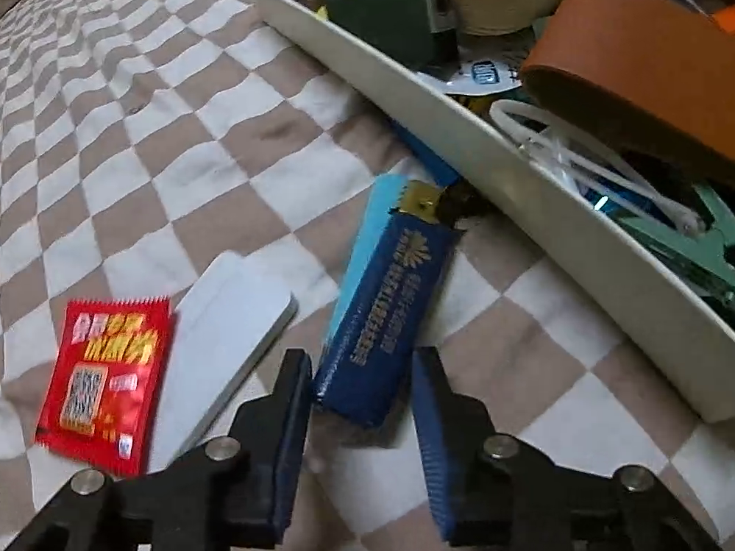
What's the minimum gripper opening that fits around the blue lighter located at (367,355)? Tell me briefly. The blue lighter located at (367,355): about 0.8 in.
